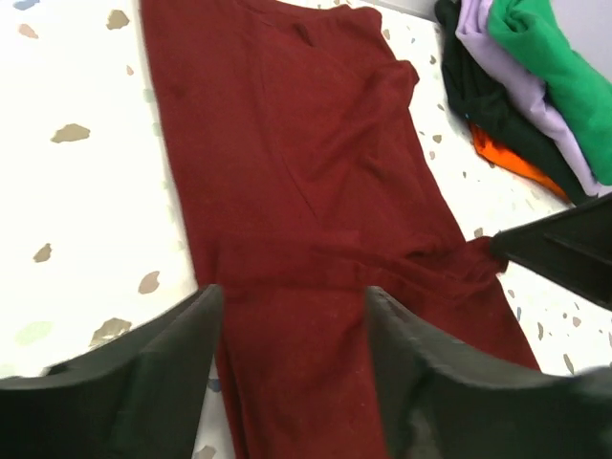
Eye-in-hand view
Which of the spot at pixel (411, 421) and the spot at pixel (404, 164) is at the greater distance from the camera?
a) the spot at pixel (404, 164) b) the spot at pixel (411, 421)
a
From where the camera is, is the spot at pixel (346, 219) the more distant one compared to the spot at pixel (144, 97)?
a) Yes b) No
a
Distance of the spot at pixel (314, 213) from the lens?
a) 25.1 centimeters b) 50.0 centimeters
a
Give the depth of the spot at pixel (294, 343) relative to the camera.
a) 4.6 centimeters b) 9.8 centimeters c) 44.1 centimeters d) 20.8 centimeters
d
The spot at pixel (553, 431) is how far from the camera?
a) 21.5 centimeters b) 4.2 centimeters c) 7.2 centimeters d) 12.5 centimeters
b
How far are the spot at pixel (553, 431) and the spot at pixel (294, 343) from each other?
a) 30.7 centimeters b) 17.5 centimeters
b
